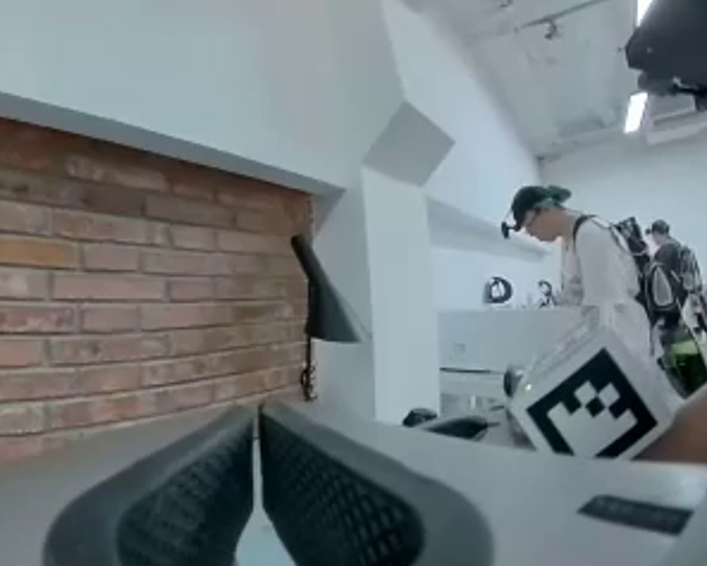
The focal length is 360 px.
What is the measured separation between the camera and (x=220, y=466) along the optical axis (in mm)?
89

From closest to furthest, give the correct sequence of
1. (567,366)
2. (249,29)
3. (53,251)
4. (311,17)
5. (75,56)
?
(567,366)
(75,56)
(53,251)
(249,29)
(311,17)

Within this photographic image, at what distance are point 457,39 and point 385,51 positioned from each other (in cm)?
242.4

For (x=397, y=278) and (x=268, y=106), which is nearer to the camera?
(x=268, y=106)

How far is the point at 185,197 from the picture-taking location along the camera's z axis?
72.2 centimetres

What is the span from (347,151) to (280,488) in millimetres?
1013

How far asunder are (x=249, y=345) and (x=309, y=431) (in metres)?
0.821

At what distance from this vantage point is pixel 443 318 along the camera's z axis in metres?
1.620

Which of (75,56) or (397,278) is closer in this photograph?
(75,56)

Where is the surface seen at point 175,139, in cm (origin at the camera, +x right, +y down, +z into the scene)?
(-32.2, -26.4, 57.2)

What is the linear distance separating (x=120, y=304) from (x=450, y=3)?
3.078m

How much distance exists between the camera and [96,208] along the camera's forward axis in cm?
55.5

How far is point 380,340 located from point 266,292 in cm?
33.7

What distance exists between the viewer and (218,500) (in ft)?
0.288

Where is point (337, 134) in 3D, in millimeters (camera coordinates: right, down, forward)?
(-33, -431, 1004)

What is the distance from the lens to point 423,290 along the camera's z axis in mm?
1239

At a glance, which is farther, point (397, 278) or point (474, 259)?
point (474, 259)

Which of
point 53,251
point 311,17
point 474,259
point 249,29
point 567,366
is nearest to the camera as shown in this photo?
point 567,366

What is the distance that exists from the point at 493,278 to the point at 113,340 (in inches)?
106.29

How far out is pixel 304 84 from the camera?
0.892 meters

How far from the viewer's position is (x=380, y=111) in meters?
0.950

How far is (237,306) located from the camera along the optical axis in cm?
84.2

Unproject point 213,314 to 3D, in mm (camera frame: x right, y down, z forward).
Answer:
(-313, 78, 783)
